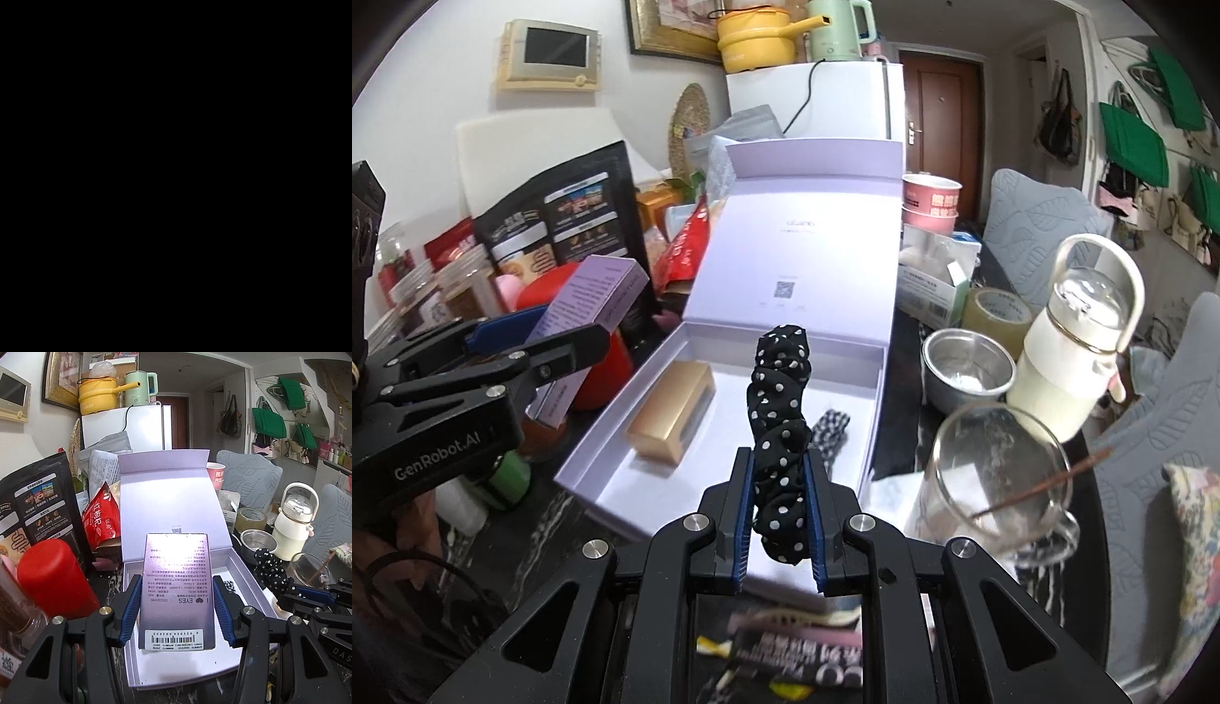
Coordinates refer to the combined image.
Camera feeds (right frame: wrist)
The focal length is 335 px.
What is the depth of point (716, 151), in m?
0.473
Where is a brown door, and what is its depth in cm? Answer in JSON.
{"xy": [941, 108], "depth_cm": 236.6}
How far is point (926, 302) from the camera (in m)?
0.391
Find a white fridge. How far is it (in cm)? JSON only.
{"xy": [841, 108], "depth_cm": 69.4}
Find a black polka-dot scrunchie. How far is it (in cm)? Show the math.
Location: (781, 412)
Opposite edges: (755, 445), (810, 444)
Size in the image = sqrt((810 - 755)^2 + (445 - 444)^2) = 55 px
Real size ≈ 2.0 cm
Distance = focal length * real size / size in the image = 335 * 2.0 / 55 = 12.2 cm
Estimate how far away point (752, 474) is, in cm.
10.3
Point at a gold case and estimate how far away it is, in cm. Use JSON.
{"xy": [673, 412], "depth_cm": 27.8}
